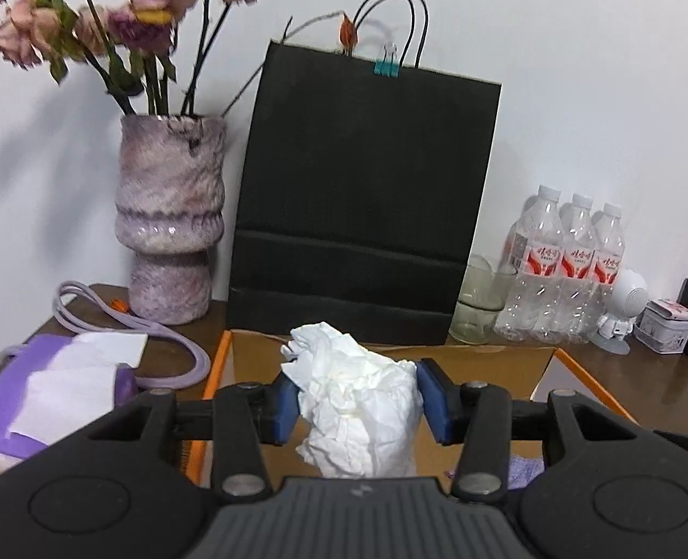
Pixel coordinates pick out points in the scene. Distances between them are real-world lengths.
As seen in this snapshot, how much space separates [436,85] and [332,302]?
0.856 feet

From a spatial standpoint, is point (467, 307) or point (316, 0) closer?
point (316, 0)

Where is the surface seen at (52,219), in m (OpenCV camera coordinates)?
(-0.459, -0.090, 0.508)

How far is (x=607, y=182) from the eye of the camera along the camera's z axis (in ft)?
1.731

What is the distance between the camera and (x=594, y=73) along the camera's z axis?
46.4 centimetres

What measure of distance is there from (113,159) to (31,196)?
0.180 meters

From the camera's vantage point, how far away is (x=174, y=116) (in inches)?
14.31

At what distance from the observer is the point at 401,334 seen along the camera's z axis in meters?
0.460

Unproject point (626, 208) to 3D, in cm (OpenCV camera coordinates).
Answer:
(46.8, -11.5, 54.4)

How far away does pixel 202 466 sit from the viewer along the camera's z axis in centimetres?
19.6

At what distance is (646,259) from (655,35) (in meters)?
0.407

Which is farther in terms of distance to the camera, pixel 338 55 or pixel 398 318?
pixel 398 318

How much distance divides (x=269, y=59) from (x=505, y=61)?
323 millimetres

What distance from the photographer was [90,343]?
256mm

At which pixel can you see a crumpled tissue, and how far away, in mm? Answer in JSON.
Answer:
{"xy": [356, 405], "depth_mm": 126}

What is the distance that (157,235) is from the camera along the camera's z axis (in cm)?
39.7

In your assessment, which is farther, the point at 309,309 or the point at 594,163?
the point at 594,163

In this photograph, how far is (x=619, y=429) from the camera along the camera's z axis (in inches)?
2.77
